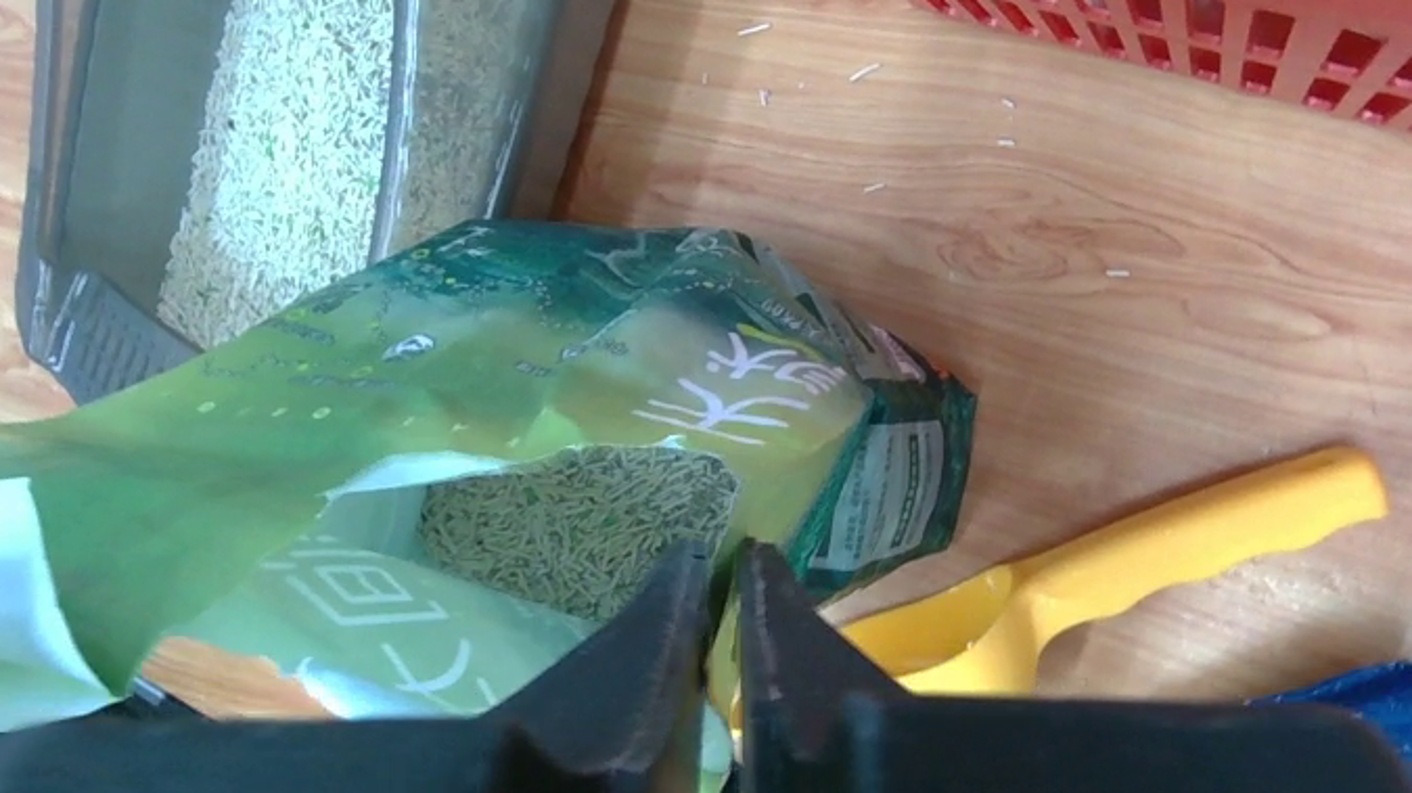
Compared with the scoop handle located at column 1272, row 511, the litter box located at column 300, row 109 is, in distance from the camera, farther.
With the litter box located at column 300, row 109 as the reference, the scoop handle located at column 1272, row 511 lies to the right in the picture.
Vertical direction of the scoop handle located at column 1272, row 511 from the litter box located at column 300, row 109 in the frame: down
